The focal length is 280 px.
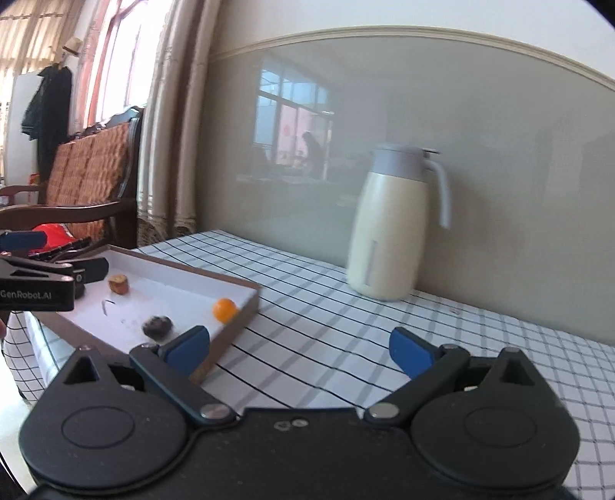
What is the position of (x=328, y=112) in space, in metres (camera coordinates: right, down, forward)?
(0.064, -0.338, 0.586)

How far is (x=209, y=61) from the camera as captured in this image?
0.724 metres

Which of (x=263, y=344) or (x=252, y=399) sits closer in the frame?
(x=252, y=399)

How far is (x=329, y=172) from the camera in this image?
2.029 feet

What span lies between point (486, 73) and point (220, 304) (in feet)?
2.108

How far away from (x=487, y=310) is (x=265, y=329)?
1.476ft

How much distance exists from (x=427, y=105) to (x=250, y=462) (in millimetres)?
614

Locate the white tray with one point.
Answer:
(246, 292)

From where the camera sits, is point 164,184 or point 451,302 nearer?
point 451,302

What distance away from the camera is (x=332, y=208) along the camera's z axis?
63.5 cm

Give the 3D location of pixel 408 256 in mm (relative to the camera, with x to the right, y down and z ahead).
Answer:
(184, -9, 467)

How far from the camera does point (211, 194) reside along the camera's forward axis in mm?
823

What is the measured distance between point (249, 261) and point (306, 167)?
0.836ft

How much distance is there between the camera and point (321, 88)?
0.579m

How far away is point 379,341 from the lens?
0.377m

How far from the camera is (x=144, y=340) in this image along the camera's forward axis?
0.306 meters

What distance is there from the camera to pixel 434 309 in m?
0.478

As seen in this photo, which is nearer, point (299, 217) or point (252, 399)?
point (252, 399)
